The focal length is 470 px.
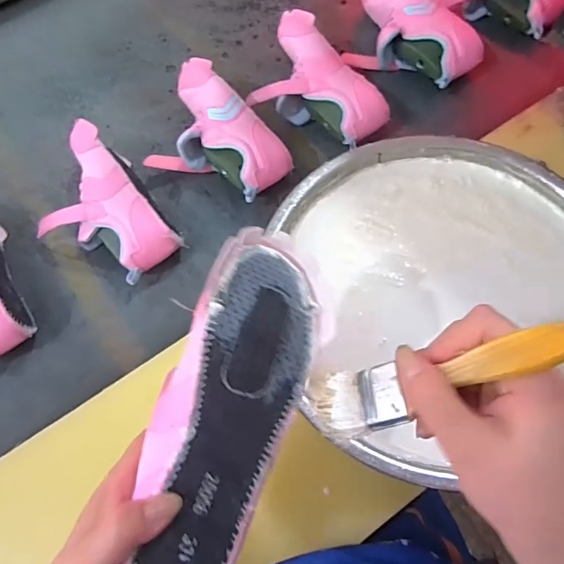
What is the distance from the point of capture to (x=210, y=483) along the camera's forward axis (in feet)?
0.899

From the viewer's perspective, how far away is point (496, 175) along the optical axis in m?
0.498

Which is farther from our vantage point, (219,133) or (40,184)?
(40,184)

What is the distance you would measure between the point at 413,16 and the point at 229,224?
1.388 feet

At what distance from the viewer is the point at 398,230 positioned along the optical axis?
0.478 meters

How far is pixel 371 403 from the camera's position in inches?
10.72

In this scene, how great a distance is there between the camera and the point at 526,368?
0.220 m

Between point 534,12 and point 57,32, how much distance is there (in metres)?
0.804

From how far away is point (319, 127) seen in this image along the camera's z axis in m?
0.709

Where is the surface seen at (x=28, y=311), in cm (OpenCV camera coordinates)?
(-32.0, 3.7, 59.5)

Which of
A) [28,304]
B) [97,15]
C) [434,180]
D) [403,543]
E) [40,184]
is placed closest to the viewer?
[403,543]

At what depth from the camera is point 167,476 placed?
0.887 ft

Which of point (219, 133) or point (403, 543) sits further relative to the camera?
point (219, 133)

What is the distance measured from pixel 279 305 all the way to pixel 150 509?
0.140 m

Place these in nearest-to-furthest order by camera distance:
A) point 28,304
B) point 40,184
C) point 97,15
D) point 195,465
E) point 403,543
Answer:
point 195,465, point 403,543, point 28,304, point 40,184, point 97,15

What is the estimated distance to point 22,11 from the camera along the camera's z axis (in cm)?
87.8

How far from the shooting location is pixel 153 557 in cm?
25.8

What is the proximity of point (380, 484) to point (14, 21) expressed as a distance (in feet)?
3.245

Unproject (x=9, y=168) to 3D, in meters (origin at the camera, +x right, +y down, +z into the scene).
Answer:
(-0.405, -0.169, 0.701)

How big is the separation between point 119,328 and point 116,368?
5.0 centimetres

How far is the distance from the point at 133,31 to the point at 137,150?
0.270 m

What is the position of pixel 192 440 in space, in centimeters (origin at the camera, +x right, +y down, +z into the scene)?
(-5.3, 9.3, 27.8)

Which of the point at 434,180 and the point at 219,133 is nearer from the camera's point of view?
the point at 434,180
